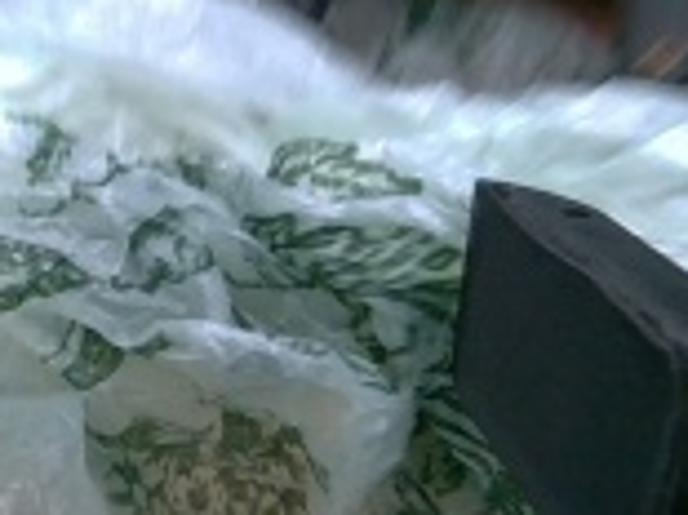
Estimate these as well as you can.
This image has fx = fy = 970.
distance from the plastic bag at pixel (x=241, y=250) to the spot at pixel (x=388, y=348) is roughly 2 centimetres
The plastic bag at pixel (x=241, y=250) sits 12 centimetres from the camera.
The distance from the camera to the spot at pixel (x=557, y=352) is 9 centimetres.
The depth of the spot at pixel (x=481, y=233) is 10 centimetres.
The estimated depth of the spot at pixel (x=104, y=317) from the camera is 11 centimetres.
